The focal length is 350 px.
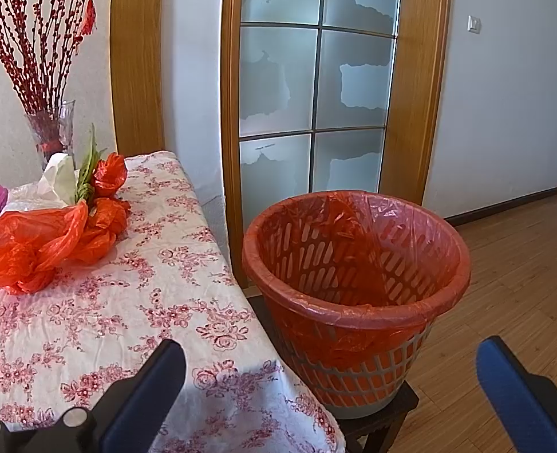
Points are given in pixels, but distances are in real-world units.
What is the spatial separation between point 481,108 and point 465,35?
460 mm

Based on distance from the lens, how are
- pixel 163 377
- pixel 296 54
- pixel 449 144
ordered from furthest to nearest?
pixel 449 144, pixel 296 54, pixel 163 377

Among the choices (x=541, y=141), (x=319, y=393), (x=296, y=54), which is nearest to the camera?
(x=319, y=393)

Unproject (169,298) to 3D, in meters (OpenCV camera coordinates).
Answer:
(-0.106, 0.067, 0.320)

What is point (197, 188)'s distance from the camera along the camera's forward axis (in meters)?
1.262

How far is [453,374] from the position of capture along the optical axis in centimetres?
105.0

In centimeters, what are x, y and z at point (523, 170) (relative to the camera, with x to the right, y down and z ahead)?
(180.8, -44.9, 214.7)

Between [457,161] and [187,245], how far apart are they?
1.818 m

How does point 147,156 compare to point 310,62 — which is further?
point 310,62

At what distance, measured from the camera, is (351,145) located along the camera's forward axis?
71.45 inches

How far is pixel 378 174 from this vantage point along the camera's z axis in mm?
1978

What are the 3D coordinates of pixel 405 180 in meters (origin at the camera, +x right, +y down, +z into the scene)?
(0.670, -0.252, 1.788)

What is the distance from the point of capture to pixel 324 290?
1.983ft

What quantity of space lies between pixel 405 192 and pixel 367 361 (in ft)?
5.244

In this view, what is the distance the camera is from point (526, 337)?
3.779ft

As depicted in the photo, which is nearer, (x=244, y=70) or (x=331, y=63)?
(x=244, y=70)

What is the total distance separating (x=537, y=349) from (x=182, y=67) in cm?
170.6

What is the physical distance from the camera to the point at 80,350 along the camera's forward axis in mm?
255

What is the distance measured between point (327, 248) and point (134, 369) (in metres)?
0.393

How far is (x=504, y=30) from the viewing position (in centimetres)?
147.7

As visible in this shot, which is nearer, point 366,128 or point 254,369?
point 254,369

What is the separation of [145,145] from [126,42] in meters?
0.351

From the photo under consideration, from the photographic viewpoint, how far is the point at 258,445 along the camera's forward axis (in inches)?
11.79
